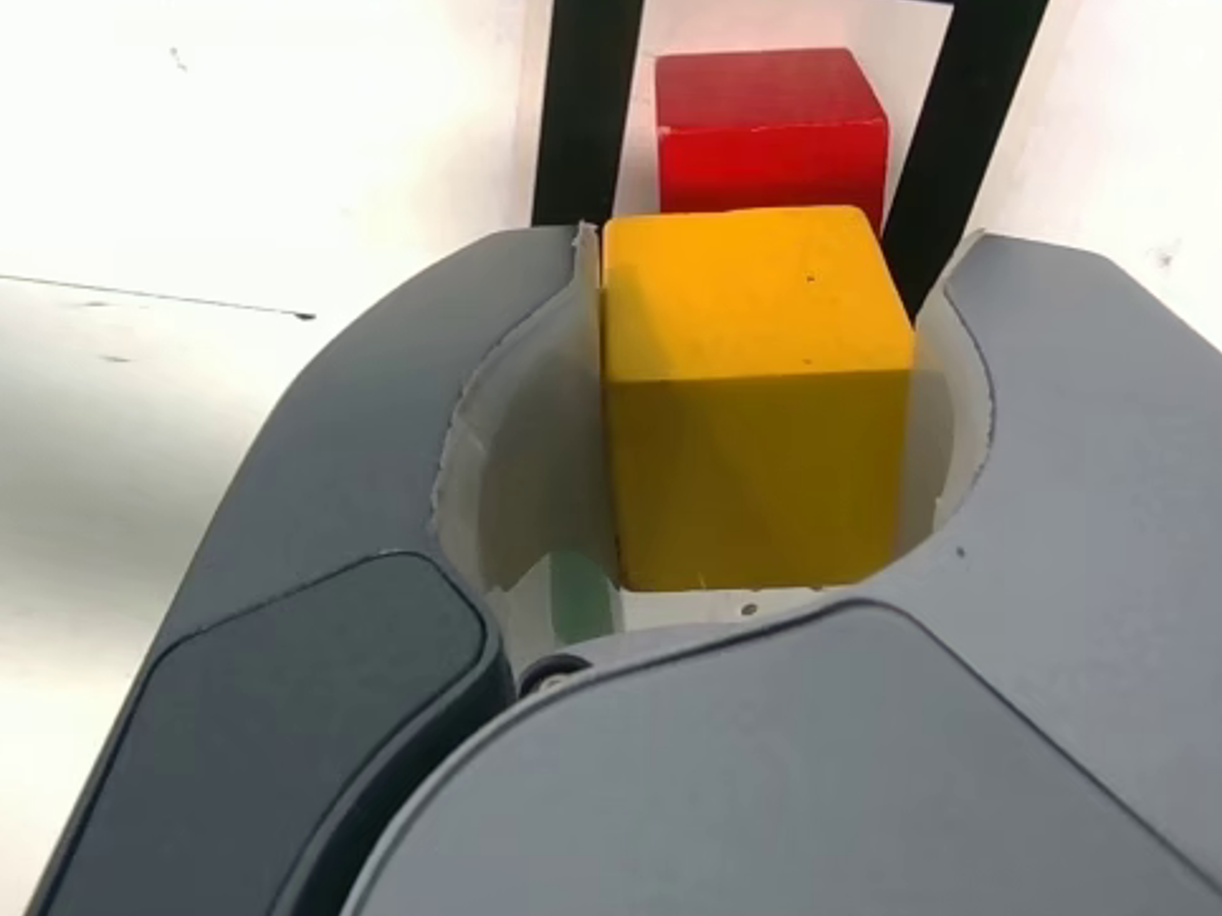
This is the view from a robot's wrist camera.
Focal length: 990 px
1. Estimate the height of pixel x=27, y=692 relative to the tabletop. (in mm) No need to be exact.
~0 millimetres
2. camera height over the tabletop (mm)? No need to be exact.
~201 millimetres
